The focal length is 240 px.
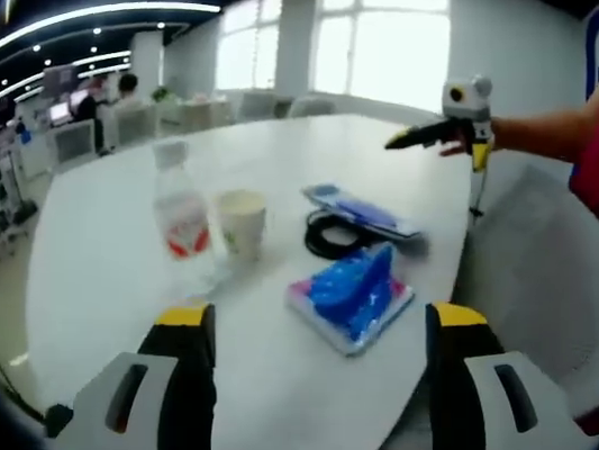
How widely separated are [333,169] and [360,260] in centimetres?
40.4

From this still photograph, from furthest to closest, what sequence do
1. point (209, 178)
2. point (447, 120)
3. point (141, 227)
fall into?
point (209, 178)
point (141, 227)
point (447, 120)

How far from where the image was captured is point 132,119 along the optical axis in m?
1.59

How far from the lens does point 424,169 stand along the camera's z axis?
731mm

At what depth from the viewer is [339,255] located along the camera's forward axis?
330mm

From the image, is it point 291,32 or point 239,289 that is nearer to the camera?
point 239,289

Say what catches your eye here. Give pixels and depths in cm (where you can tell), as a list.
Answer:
- large white oval table (107, 269)
- red label (183, 227): 20.8 cm
- white paper cup (241, 223): 27.6 cm
- blue insert (361, 212): 37.8 cm
- blue tissue pack (351, 294): 23.9 cm
- coiled black cable (337, 236)

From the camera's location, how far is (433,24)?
4.908 feet

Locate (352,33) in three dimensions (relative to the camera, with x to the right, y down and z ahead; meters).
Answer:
(0.579, -2.241, 2.085)

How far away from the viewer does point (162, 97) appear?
8.768 ft

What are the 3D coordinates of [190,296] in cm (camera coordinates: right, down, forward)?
(-13.2, 8.7, 25.9)

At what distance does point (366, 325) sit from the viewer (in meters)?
0.22

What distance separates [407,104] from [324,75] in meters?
1.14

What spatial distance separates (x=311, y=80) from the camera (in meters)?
2.69

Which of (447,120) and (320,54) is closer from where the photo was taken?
(447,120)

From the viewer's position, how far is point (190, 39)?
3.92 m

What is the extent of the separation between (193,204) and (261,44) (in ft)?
12.89

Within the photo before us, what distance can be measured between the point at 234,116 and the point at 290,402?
9.815 feet
